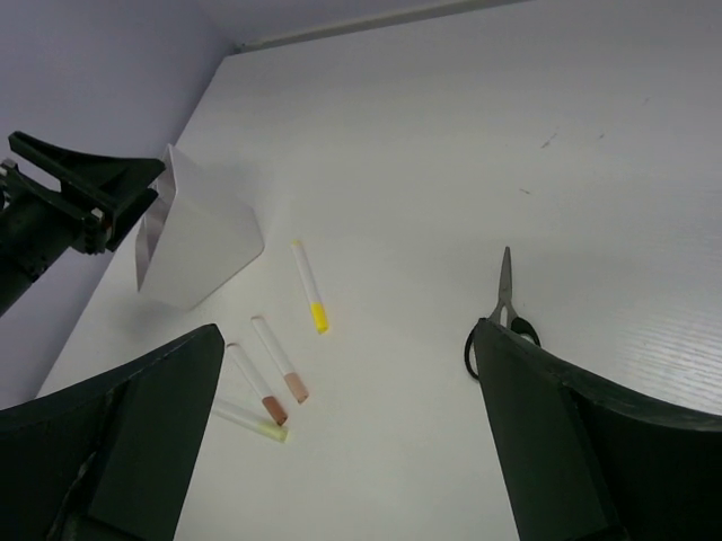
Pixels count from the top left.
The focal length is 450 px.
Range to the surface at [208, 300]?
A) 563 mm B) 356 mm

A

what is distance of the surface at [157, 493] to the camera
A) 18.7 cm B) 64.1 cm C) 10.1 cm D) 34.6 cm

C

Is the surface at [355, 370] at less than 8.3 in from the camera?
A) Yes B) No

B

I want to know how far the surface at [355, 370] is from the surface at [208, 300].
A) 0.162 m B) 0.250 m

B

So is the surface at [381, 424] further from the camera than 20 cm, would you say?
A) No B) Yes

B

